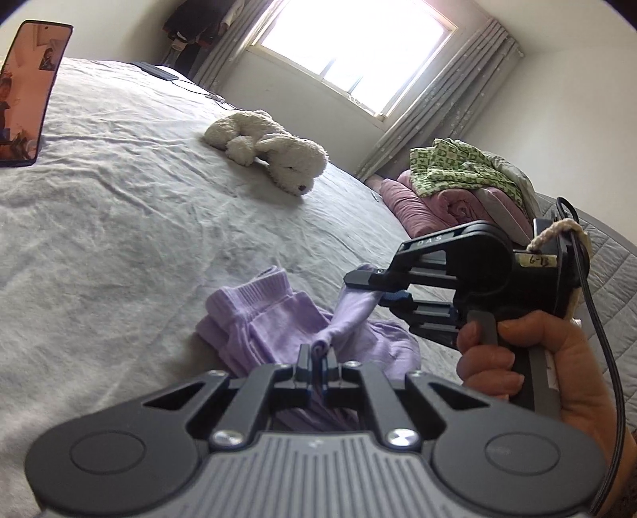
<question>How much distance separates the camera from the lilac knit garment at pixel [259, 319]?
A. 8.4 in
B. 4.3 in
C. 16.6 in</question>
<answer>A. 8.4 in</answer>
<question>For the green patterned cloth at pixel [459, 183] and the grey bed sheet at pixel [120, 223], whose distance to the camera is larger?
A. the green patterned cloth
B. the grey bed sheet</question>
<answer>A. the green patterned cloth</answer>
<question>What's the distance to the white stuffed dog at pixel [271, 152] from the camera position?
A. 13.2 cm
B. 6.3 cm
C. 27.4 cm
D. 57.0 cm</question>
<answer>D. 57.0 cm</answer>
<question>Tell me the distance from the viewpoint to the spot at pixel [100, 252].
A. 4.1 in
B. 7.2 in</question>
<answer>B. 7.2 in</answer>
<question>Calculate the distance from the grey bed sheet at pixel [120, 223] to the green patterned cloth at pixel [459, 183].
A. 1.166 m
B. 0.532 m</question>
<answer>A. 1.166 m</answer>
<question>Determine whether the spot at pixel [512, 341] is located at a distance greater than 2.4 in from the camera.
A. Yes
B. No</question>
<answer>A. Yes</answer>
